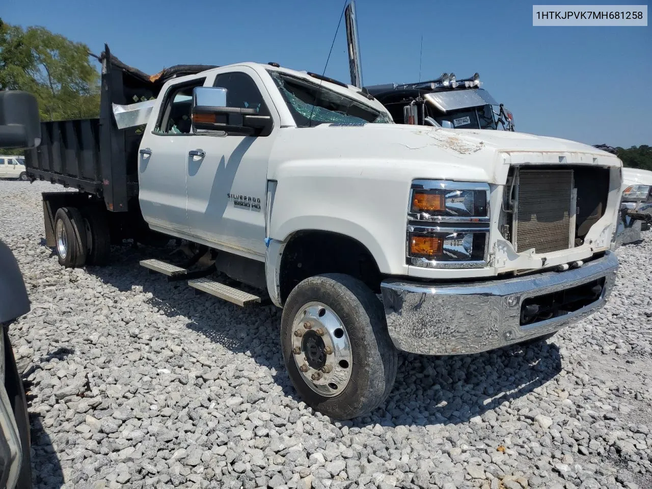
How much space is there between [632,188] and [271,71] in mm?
6602

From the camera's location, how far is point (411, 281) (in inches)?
99.5

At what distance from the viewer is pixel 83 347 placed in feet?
12.9

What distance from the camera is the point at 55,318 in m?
4.54

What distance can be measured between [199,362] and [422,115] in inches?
258

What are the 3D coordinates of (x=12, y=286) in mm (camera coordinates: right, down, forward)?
(-1198, 159, 1908)

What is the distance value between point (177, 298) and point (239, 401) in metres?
2.32

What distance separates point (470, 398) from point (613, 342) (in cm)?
185

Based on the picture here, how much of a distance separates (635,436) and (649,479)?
37 centimetres

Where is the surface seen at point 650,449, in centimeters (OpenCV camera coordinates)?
(178, 113, 274)

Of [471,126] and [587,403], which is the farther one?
[471,126]

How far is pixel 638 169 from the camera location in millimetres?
8688

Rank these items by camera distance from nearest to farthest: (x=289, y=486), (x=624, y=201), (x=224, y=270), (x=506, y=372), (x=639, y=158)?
(x=289, y=486)
(x=506, y=372)
(x=224, y=270)
(x=624, y=201)
(x=639, y=158)

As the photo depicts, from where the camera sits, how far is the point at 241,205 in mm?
3645

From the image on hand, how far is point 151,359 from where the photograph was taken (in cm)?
376

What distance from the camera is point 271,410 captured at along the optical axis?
10.0 ft

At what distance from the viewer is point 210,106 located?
3.22 metres

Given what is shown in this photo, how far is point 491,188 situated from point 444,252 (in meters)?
0.39

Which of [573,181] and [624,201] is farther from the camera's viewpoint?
[624,201]

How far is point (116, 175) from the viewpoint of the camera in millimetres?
5211

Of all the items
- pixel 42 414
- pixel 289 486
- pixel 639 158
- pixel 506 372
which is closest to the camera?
pixel 289 486

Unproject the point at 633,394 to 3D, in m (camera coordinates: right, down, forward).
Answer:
(2.07, 1.00, 3.35)
